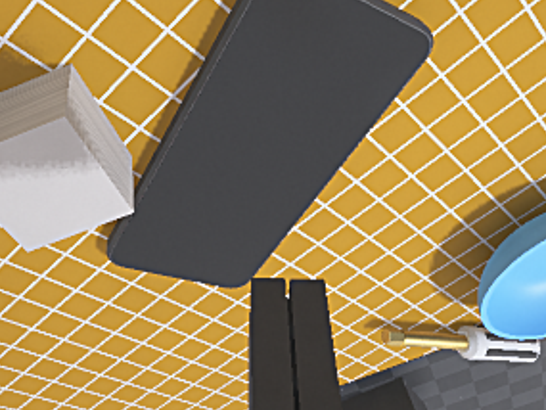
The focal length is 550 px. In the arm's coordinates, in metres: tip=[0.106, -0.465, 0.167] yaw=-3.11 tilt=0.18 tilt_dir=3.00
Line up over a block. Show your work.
Block: pixel (43, 159)
Going straight down, the gripper lands at: (224, 89)
Error right in the picture ~ -0.057 m
Error up in the picture ~ -0.006 m
Picture right, in the arm's axes = (cos(yaw), sin(yaw)) = (cos(-3.11), sin(-3.11)) = (-1.000, -0.032)
Picture up, in the arm's axes = (-sin(yaw), cos(yaw)) = (0.032, -1.000)
Move = error right * picture right + error up * picture up = -0.057 * (-1.000, -0.032) + (-0.006) * (0.032, -1.000) = (0.057, 0.008) m
Goal = tip + move = (0.106, -0.465) + (0.057, 0.008) = (0.163, -0.457) m
Distance to move = sqrt(0.057**2 + 0.008**2) = 0.058 m
Lined up before moving (within 0.02 m)? 0.058 >= 0.02, so no
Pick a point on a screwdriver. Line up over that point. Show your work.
Screwdriver: pixel (468, 343)
Going straight down, the gripper lands at: (224, 89)
Error right in the picture ~ 0.140 m
Error up in the picture ~ -0.182 m
Picture right, in the arm's axes = (cos(yaw), sin(yaw)) = (cos(-3.11), sin(-3.11)) = (-1.000, -0.032)
Picture up, in the arm's axes = (-sin(yaw), cos(yaw)) = (0.032, -1.000)
Move = error right * picture right + error up * picture up = 0.140 * (-1.000, -0.032) + (-0.182) * (0.032, -1.000) = (-0.146, 0.178) m
Goal = tip + move = (0.106, -0.465) + (-0.146, 0.178) = (-0.040, -0.287) m
Distance to move = sqrt((-0.146)**2 + 0.178**2) = 0.230 m
Lined up before moving (within 0.02 m)? 0.230 >= 0.02, so no
